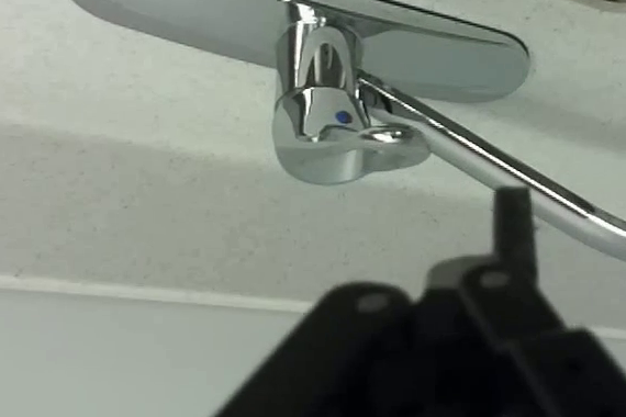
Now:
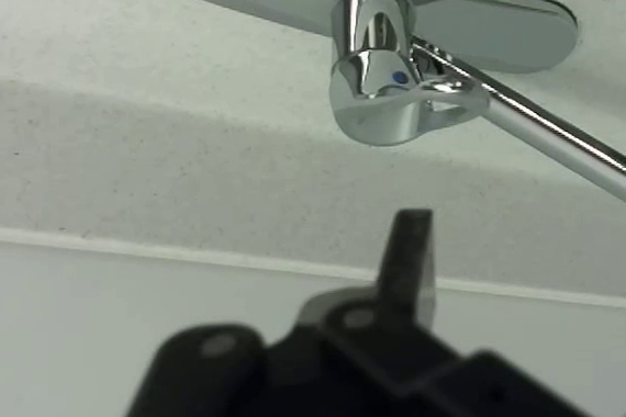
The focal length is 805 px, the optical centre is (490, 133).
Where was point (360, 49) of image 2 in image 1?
[304, 86]
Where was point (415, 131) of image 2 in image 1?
[359, 172]
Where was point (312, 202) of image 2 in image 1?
[260, 234]
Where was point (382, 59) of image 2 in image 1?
[326, 98]
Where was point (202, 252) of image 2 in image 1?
[143, 289]
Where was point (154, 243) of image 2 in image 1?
[92, 280]
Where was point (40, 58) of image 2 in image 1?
out of view
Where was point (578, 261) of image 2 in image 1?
hidden
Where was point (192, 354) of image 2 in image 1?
on the gripper
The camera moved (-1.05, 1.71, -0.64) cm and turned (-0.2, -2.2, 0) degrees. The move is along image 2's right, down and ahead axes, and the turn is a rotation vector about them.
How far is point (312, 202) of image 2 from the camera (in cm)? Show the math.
Match in image 1: (260, 234)
Lens distortion: small
Without the rotation = (260, 234) rotated by (0.2, 2.2, 0) degrees = (293, 230)
Disparity in y = 230 - 202 = 28 px
Pixels from centre = 230 - 133 = 97 px
Depth = (focal length * move down - pixels from centre * move ahead) / disparity = (805 * 1.71 - 97 * (-0.64)) / 28 = (1376.55 - (-62.08)) / 28 = 1438.63 / 28 = 51.4 cm
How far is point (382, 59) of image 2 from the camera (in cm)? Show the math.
Match in image 1: (326, 98)
Lens distortion: small
Without the rotation = (326, 98) rotated by (0.2, 2.2, 0) degrees = (358, 95)
Disparity in y = 95 - 59 = 36 px
Pixels from centre = 95 - 133 = -38 px
Depth = (focal length * move down - pixels from centre * move ahead) / disparity = (805 * 1.71 - (-38) * (-0.64)) / 36 = (1376.55 - 24.32) / 36 = 1352.23 / 36 = 37.6 cm
